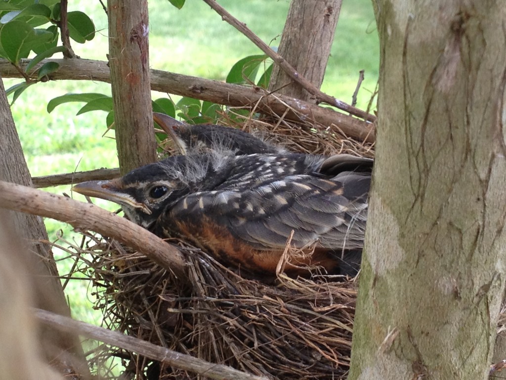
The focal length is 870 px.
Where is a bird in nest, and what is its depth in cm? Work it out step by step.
Pixel: (251, 203)
Edges: (77, 185), (366, 217)
Size in pixels = √((366 - 77)² + (217 - 185)²) = 291 px
Physical size ≈ 13.5 cm
Depth = focal length · physical size / size in pixels = 870 · 13.5 / 291 = 40.4 cm
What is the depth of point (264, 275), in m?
0.40
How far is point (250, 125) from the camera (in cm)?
52.4
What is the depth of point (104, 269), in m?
0.40
